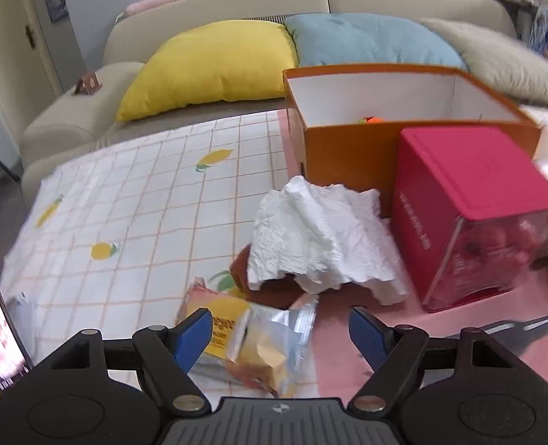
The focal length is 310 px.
**Question:** So how far is the snack bag near (267, 340) from point (375, 229) (centimetres)? No need to be exact.
**Answer:** About 14 cm

**Question:** Length of the straight line joining point (409, 78) and point (221, 283) (centimetres)? No need to be exact.
**Answer:** About 41 cm

**Question:** Give me the direct distance from point (74, 107) to point (382, 98). Answer in centimetres. No need to be exact.
**Answer:** About 81 cm

